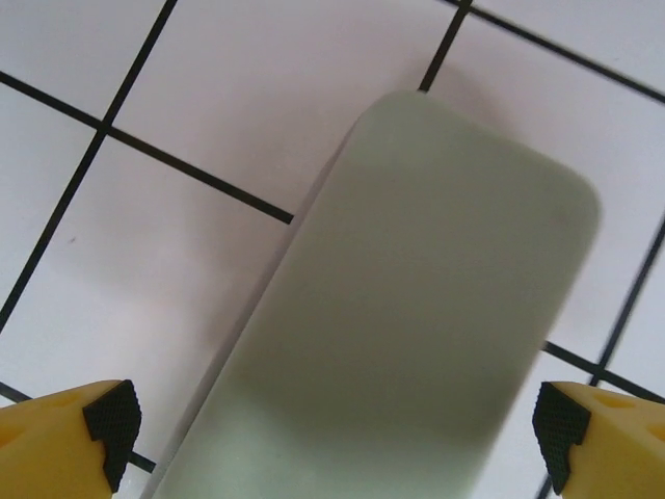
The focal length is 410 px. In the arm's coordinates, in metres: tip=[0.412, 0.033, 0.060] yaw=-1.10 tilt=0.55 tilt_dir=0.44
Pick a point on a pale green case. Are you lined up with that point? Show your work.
Pale green case: at (416, 312)
Going straight down, the gripper lands at: (336, 396)
Offset right in the image ≈ 0.019 m
Offset up in the image ≈ 0.020 m
Image right, in the arm's axes = (cos(yaw), sin(yaw)) = (cos(-1.10), sin(-1.10)) = (0.454, -0.891)
Image up, in the arm's axes = (-sin(yaw), cos(yaw)) = (0.891, 0.454)
Move = offset right * image right + offset up * image up = 0.019 * (0.454, -0.891) + 0.020 * (0.891, 0.454) = (0.026, -0.008) m
Target = tip + move = (0.412, 0.033) + (0.026, -0.008) = (0.438, 0.025) m
Distance to move = sqrt(0.026^2 + (-0.008)^2) = 0.027 m
Lined up (within 0.02 m)? 0.027 >= 0.02, so no
